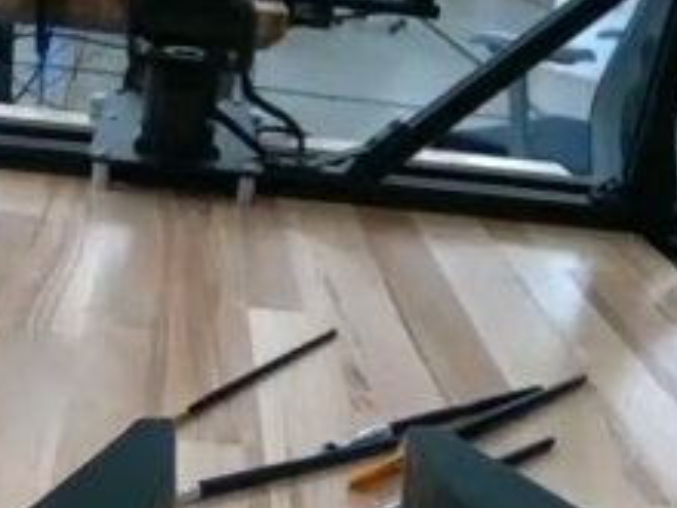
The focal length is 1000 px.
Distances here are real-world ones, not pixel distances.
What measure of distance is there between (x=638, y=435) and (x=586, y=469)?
0.178ft

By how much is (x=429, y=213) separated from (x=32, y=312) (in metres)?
0.364

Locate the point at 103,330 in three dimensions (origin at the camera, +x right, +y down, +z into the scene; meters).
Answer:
(-0.125, 0.041, 0.517)

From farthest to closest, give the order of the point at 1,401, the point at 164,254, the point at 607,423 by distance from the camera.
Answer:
the point at 164,254
the point at 607,423
the point at 1,401

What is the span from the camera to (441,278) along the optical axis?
0.668 m

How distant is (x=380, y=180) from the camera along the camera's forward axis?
792 millimetres

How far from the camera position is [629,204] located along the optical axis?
82.1cm

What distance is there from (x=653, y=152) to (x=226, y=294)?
390mm

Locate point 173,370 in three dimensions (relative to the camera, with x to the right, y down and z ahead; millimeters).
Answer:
(-83, 58, 489)

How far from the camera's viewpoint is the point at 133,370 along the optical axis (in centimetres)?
48.3

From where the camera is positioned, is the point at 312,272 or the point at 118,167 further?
the point at 118,167

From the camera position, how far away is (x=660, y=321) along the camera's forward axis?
652mm

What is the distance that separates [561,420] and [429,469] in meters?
0.428

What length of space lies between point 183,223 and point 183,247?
0.155ft

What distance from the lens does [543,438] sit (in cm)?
48.9

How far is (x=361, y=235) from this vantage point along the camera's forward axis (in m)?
0.723

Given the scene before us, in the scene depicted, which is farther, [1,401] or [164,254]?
[164,254]

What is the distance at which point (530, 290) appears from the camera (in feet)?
2.197

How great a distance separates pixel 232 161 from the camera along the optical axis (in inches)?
29.98

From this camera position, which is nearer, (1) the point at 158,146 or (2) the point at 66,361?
(2) the point at 66,361

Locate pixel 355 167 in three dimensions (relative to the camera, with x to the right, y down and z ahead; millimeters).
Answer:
(10, -66, 785)

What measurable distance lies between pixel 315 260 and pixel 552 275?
0.538 feet

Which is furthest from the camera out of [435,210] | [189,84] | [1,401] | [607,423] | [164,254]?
[435,210]
